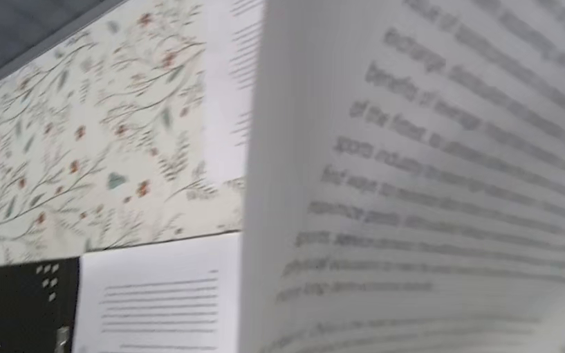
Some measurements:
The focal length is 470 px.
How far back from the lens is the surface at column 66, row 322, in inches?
about 18.2 in
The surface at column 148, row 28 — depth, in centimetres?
about 52.4 cm
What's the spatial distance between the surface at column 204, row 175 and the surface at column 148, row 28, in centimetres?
about 20.4 cm
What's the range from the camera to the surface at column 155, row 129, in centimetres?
about 47.4 cm
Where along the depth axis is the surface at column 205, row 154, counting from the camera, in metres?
about 0.431 m
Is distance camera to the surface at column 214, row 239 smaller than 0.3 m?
nope
